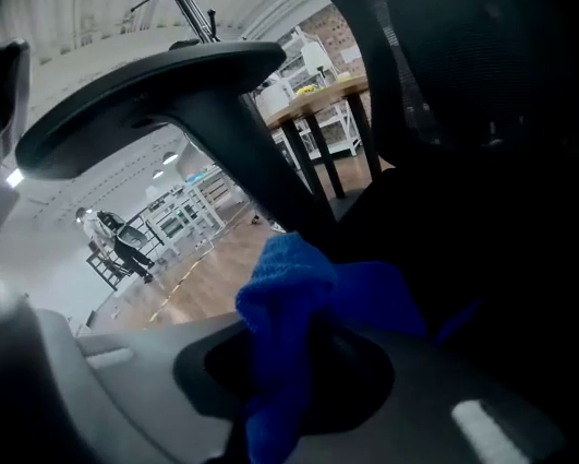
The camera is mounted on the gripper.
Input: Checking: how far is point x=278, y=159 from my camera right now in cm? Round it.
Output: Close to 15 cm.
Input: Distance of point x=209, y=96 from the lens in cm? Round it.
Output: Roughly 10 cm from the viewpoint.
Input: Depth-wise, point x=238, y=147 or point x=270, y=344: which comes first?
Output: Point x=270, y=344, it seems.
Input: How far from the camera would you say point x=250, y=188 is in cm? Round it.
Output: 15 cm from the camera.
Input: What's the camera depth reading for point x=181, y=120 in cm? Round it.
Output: Approximately 10 cm.
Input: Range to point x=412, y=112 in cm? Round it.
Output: Looks like 17 cm.
